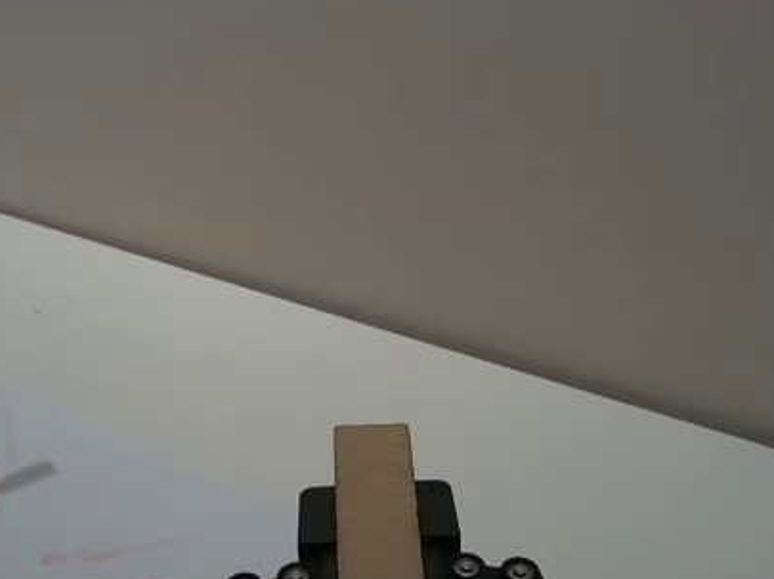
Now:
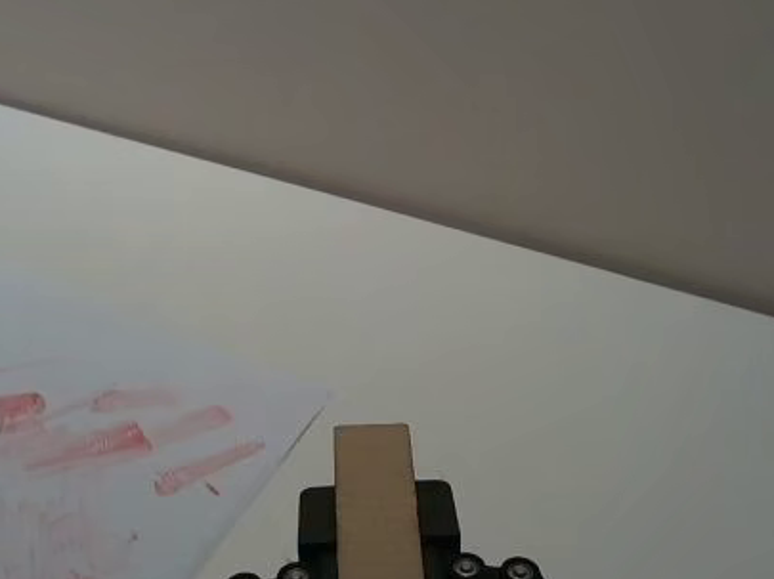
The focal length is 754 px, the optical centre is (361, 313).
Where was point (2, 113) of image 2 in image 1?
[110, 255]
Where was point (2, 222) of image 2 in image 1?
[117, 379]
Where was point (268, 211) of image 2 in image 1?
[377, 365]
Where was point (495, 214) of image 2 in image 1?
[610, 372]
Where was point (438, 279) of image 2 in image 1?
[559, 448]
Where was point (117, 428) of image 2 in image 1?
out of view
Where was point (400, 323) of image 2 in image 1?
[525, 501]
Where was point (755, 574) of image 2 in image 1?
out of view
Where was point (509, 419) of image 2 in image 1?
out of view
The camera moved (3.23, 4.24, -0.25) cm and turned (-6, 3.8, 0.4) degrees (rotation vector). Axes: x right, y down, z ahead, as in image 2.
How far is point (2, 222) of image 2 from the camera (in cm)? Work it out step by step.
Match in image 1: (117, 379)
Lens distortion: small
Without the rotation = (117, 379) rotated by (6, -3.8, -0.4) degrees = (62, 302)
Parallax in y = 302 − 222 = 80 px
Pixels from centre = 302 − 313 = -11 px
Depth = (focal length × move down − pixels from centre × move ahead) / parallax = (754 × 4.24 − (-11) × (-0.25)) / 80 = (3196.96 − 2.75) / 80 = 3194.21 / 80 = 39.9 cm
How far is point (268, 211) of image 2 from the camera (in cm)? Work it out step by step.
Match in image 1: (377, 365)
Lens distortion: small
Without the rotation = (377, 365) rotated by (6, -3.8, -0.4) degrees = (327, 286)
Parallax in y = 286 − 211 = 75 px
Pixels from centre = 286 − 313 = -27 px
Depth = (focal length × move down − pixels from centre × move ahead) / parallax = (754 × 4.24 − (-27) × (-0.25)) / 75 = (3196.96 − 6.75) / 75 = 3190.21 / 75 = 42.5 cm
